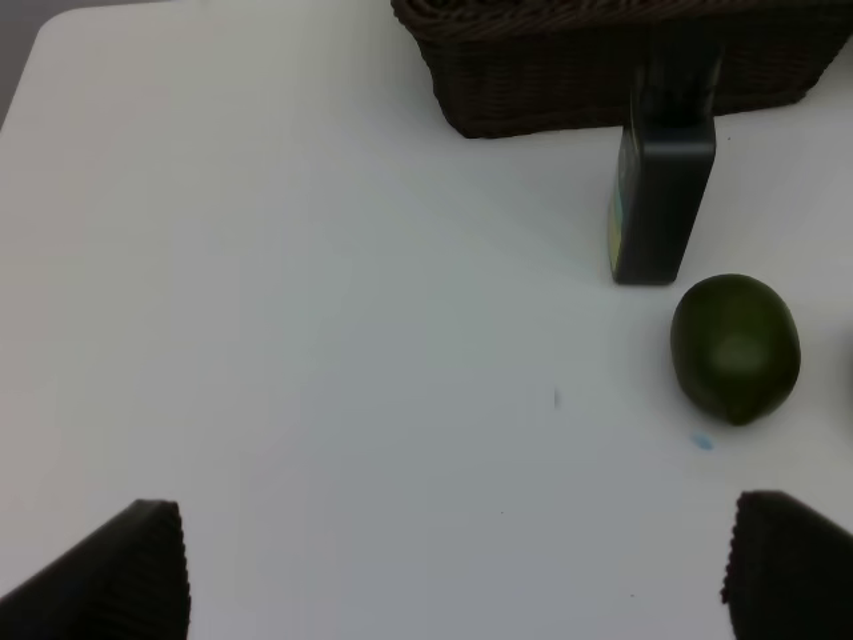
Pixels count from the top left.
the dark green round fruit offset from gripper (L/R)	0.13 metres to the right
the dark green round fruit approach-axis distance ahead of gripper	0.23 metres
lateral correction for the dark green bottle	right
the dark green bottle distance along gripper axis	0.27 metres
